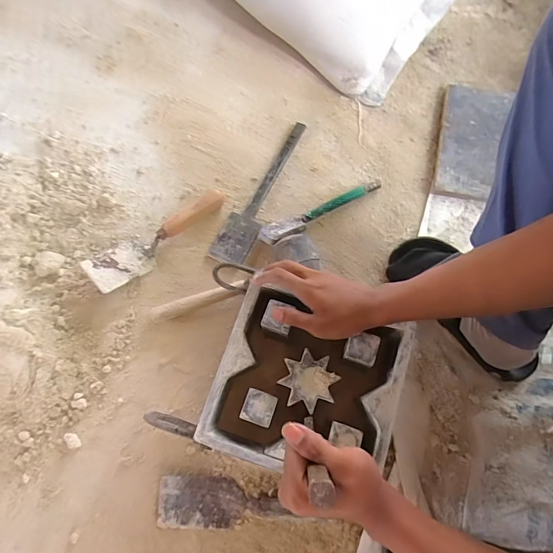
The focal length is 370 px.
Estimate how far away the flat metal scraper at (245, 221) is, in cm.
69.0
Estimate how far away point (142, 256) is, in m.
0.628
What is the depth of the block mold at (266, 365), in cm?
50.6
